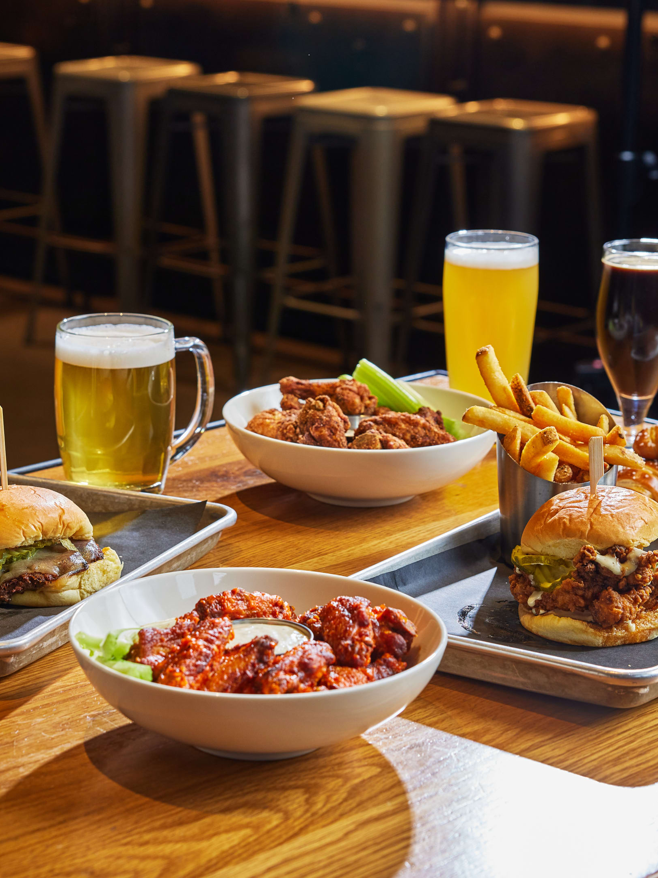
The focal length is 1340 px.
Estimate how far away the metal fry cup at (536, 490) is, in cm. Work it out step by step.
Edge pixels: (573, 384), (501, 561)
Actual size ≈ 17.4 cm
Apparent size = √((573 − 501)² + (561 − 384)²) = 191 px
Distance from the camera = focal length × actual size / apparent size = 1340 × 17.4 / 191 = 122.1 cm
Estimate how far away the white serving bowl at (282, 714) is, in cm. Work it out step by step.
Edge pixels: (72, 648), (446, 648)
Actual size ≈ 23.1 cm
Apparent size = 446 − 72 = 374 px
Distance from the camera = focal length × actual size / apparent size = 1340 × 23.1 / 374 = 82.8 cm
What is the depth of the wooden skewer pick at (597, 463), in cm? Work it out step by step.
Edge pixels: (593, 436), (594, 495)
Actual size ≈ 4.7 cm
Apparent size = √((594 − 593)² + (495 − 436)²) = 59 px
Distance from the camera = focal length × actual size / apparent size = 1340 × 4.7 / 59 = 106.7 cm
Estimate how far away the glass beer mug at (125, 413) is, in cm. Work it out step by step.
Edge pixels: (136, 314), (136, 490)
Actual size ≈ 18.7 cm
Apparent size = 490 − 314 = 176 px
Distance from the camera = focal length × actual size / apparent size = 1340 × 18.7 / 176 = 142.4 cm
